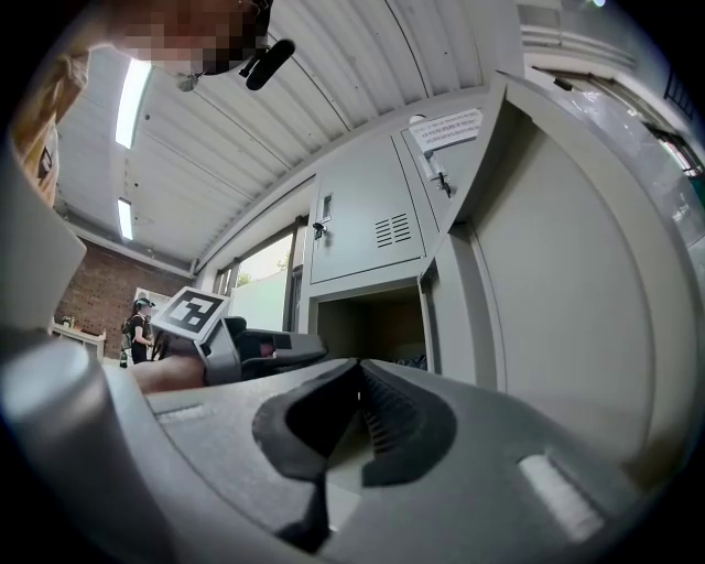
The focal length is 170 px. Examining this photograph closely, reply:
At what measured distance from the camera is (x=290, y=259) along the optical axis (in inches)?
64.65

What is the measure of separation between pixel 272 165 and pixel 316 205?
1641mm

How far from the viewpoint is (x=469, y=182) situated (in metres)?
0.081

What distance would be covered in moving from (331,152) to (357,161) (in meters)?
1.131

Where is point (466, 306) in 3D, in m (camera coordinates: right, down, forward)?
(0.082, 0.020, 0.107)

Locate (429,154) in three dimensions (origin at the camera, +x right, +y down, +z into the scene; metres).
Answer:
(0.176, -0.293, 0.320)

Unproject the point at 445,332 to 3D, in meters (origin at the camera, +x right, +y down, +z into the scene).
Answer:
(0.120, 0.070, 0.199)

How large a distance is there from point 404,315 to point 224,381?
24.85 inches

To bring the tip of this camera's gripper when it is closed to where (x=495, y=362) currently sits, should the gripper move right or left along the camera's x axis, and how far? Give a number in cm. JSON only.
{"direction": "right", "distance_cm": 10.4}

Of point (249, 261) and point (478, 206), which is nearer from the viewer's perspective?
point (478, 206)

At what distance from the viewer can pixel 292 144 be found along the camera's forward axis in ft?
4.343

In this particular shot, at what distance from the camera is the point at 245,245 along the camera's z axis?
7.819 feet

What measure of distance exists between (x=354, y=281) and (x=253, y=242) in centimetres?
260.4

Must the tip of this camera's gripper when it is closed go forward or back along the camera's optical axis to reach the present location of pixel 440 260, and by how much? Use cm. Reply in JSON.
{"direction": "forward", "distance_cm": 4.8}

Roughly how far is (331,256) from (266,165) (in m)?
1.863

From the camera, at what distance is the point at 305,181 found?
1.524 metres

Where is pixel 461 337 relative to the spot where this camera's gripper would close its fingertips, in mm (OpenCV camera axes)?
(92, -6, 10)

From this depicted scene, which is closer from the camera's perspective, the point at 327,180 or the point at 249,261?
the point at 327,180

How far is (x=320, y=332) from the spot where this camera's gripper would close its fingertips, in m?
0.289

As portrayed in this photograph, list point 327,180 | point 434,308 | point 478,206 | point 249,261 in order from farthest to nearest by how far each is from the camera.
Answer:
point 249,261 → point 327,180 → point 434,308 → point 478,206

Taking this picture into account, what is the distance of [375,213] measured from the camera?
350 mm

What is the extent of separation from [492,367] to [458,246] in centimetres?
9.5

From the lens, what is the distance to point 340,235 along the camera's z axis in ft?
1.259

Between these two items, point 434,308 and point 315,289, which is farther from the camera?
point 315,289

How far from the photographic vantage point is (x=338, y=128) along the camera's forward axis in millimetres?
1219

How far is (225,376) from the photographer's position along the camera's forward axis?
0.338 feet

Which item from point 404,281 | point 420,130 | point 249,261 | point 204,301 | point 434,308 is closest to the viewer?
point 204,301
